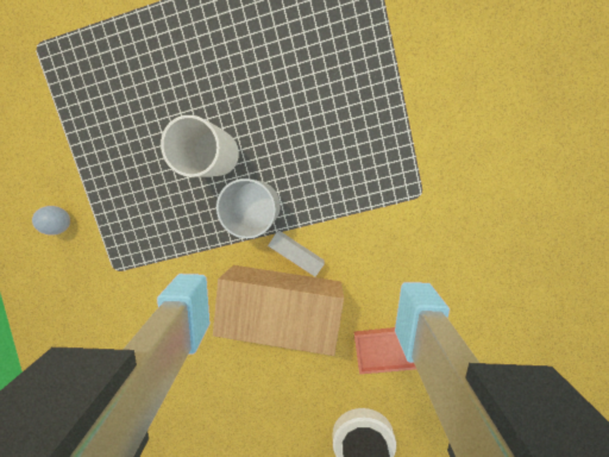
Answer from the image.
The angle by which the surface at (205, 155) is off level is 0 degrees.
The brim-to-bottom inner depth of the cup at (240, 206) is 5.2 cm.
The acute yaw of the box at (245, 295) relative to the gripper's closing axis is 6 degrees.
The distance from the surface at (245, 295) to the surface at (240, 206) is 11.9 cm.
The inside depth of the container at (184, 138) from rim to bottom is 7.7 cm.
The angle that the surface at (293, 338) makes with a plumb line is 90 degrees.
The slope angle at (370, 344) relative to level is 0 degrees.
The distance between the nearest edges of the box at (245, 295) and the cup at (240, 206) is 5.3 cm.
